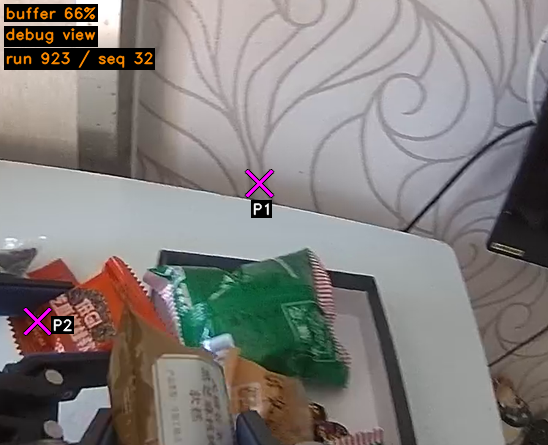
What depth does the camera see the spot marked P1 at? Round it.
about 26 inches
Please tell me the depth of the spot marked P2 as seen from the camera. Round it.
about 8 inches
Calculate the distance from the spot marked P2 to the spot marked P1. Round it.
about 18 inches
